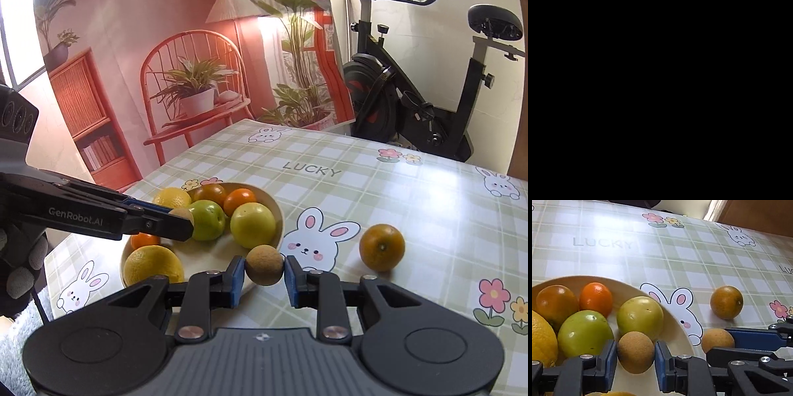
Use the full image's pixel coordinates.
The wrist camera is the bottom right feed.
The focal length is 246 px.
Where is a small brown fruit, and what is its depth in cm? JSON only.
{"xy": [635, 352], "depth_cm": 14.2}
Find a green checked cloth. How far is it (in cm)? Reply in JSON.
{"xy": [580, 249], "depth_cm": 33.3}
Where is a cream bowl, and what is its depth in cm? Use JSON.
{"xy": [678, 325], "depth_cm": 24.5}
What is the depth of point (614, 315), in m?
0.261
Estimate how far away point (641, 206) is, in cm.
108.3
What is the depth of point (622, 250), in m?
0.355
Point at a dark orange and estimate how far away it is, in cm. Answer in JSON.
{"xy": [725, 302], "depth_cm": 28.4}
